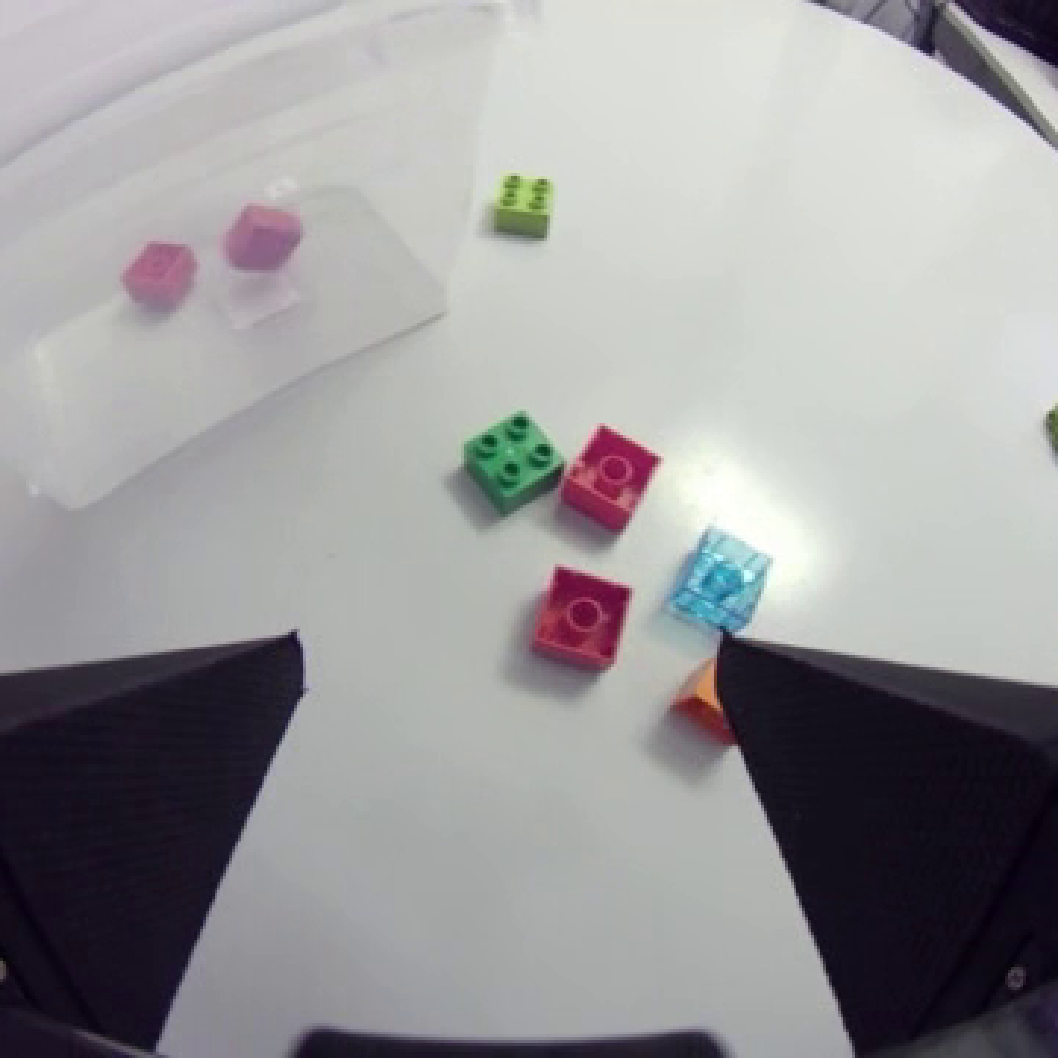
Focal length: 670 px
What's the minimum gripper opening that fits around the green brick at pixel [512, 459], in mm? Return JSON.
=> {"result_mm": 34}
